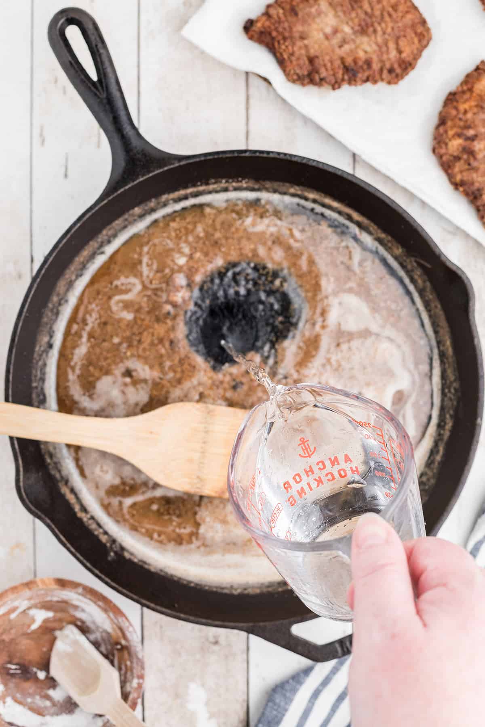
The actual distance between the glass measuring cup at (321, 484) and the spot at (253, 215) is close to 0.182 m.
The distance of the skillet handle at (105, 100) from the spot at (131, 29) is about 0.095 m.
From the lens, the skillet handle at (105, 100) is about 0.526 m away.
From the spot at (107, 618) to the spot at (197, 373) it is 0.168 m.
